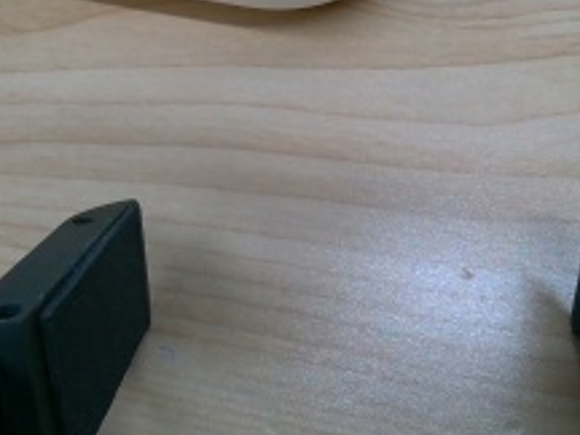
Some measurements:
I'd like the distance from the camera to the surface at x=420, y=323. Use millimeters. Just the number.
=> 100
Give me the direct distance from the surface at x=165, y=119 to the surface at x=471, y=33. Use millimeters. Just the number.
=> 71
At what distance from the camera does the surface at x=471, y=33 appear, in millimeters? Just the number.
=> 131
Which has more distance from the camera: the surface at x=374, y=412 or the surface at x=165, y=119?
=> surface at x=165, y=119
